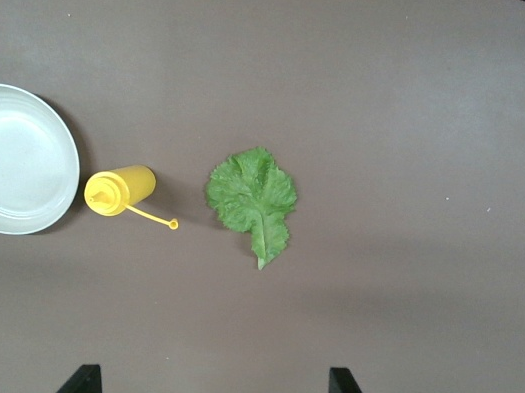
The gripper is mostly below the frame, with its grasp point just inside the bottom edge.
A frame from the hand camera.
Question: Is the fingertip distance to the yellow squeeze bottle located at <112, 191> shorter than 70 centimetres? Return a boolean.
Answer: true

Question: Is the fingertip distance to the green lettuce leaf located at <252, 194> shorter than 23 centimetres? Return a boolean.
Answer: false

